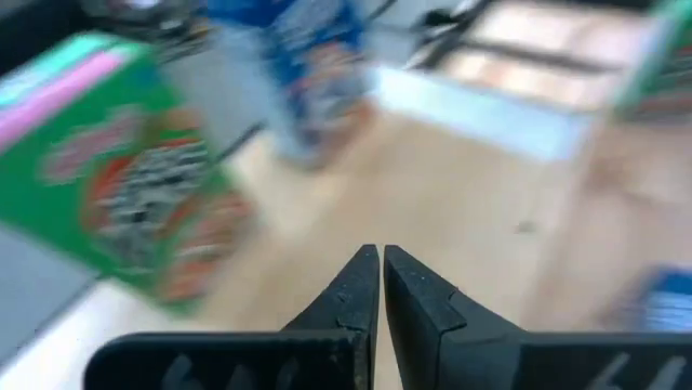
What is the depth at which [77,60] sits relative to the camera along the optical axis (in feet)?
0.396

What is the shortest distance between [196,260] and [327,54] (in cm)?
13.2

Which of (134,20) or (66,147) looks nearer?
(66,147)

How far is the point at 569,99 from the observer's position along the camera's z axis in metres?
0.428

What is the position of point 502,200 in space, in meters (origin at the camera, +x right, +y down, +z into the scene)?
(0.087, 0.001, 0.197)

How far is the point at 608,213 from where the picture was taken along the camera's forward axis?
33.4 centimetres

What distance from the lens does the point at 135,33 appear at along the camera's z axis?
256.7cm

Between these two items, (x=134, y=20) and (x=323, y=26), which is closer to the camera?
(x=323, y=26)

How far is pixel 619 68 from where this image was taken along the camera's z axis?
0.444 m

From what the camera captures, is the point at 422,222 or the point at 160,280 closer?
the point at 160,280

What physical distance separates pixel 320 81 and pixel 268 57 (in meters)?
0.041

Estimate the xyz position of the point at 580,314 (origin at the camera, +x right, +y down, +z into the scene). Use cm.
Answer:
(19.2, 9.7, 28.8)

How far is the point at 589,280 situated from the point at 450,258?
0.201 m

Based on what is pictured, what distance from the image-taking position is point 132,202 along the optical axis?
13.9 centimetres

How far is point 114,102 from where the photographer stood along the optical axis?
0.121m

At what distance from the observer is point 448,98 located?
0.829ft

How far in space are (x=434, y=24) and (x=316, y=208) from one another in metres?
0.458

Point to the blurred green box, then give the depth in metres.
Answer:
[119,185], 0.133 metres
